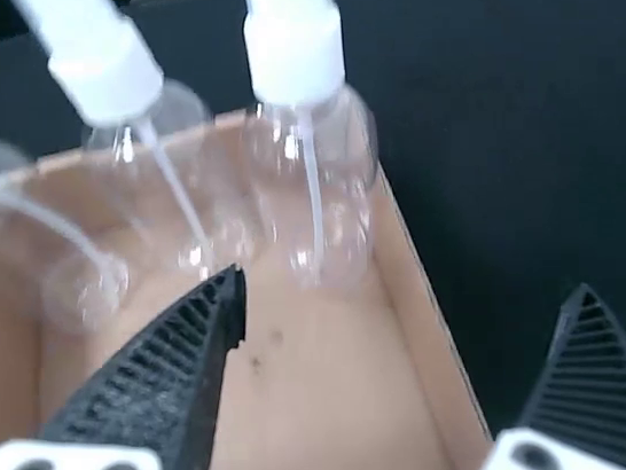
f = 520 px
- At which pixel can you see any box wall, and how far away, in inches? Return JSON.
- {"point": [424, 313], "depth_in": 7.2}
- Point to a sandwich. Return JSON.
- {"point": null}
